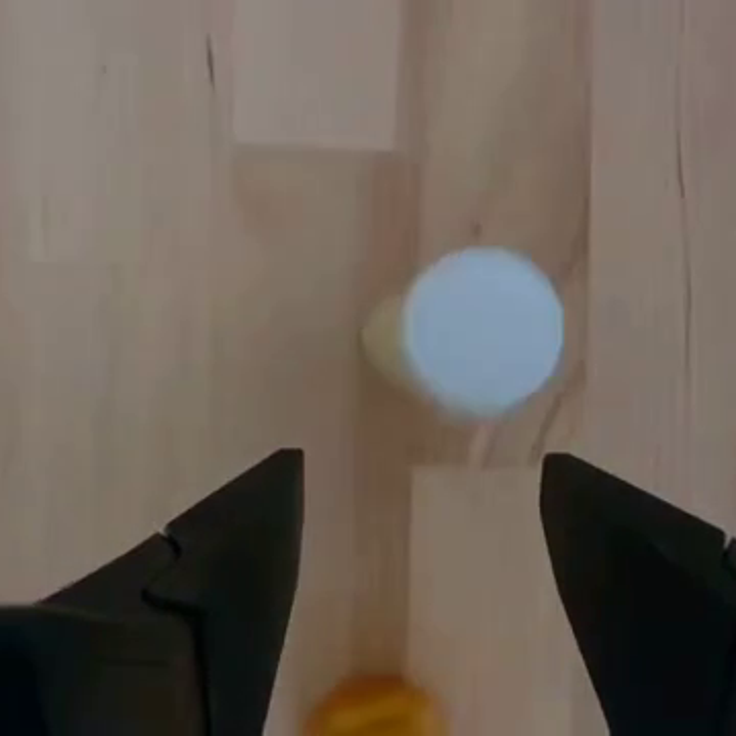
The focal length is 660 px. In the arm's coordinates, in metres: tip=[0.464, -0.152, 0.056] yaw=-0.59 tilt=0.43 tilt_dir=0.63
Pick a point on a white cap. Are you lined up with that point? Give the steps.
White cap: at (481, 332)
Spot straight below the gripper: (378, 463)
Gap right in the picture ≈ 0.007 m
Gap up in the picture ≈ 0.025 m
Picture right, in the arm's axes = (cos(yaw), sin(yaw)) = (cos(-0.59), sin(-0.59)) = (0.831, -0.556)
Picture up, in the arm's axes = (-sin(yaw), cos(yaw)) = (0.556, 0.831)
Move = gap right * picture right + gap up * picture up = 0.007 * (0.831, -0.556) + 0.025 * (0.556, 0.831) = (0.020, 0.017) m
Target = tip + move = (0.464, -0.152) + (0.020, 0.017) = (0.484, -0.135) m
Length of the move = sqrt(0.020^2 + 0.017^2) = 0.026 m
Lined up (within 0.02 m)? 0.026 >= 0.02, so no
